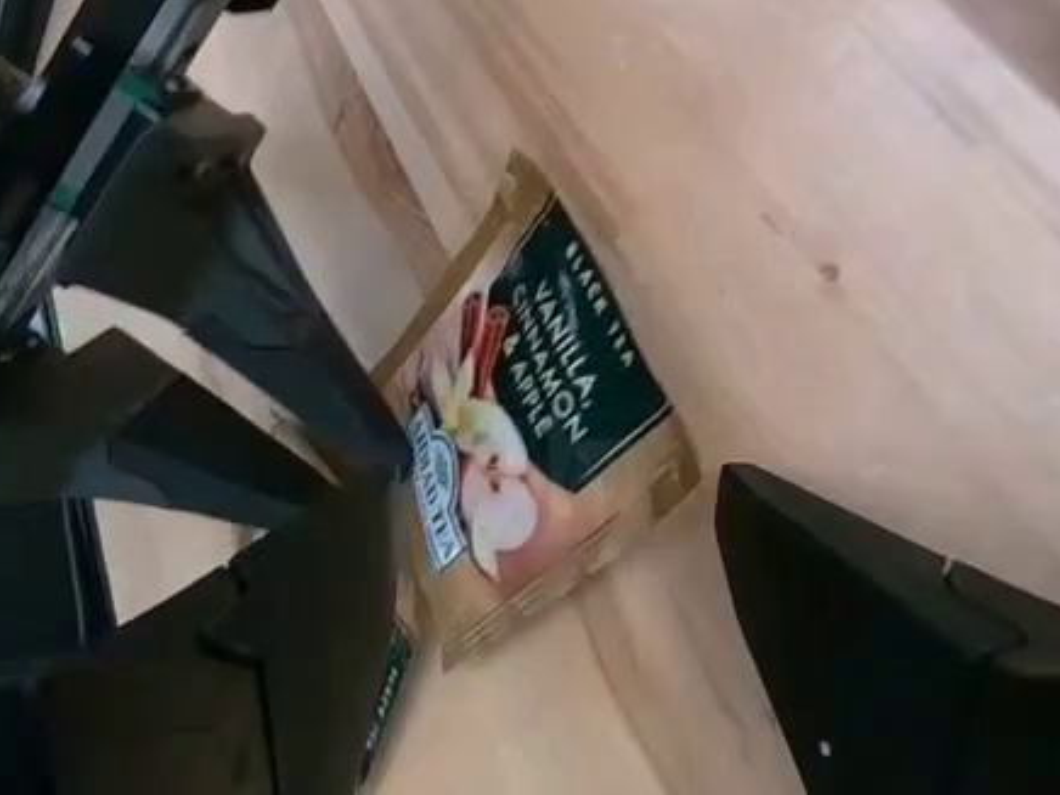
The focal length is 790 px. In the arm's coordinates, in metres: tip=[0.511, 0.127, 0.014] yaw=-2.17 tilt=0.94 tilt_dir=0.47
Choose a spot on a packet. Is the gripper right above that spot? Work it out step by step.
Packet: at (543, 395)
Going straight down, the gripper lands at: (626, 484)
Error right in the picture ~ -0.016 m
Error up in the picture ~ 0.012 m
Picture right, in the arm's axes = (cos(yaw), sin(yaw)) = (cos(-2.17), sin(-2.17)) = (-0.564, -0.826)
Picture up, in the arm's axes = (-sin(yaw), cos(yaw)) = (0.826, -0.564)
Move = error right * picture right + error up * picture up = -0.016 * (-0.564, -0.826) + 0.012 * (0.826, -0.564) = (0.019, 0.006) m
Target = tip + move = (0.511, 0.127) + (0.019, 0.006) = (0.530, 0.133) m
Length of the move = sqrt(0.019**2 + 0.006**2) = 0.01992 m
Lined up (within 0.02 m)? 0.01992 < 0.02, so yes
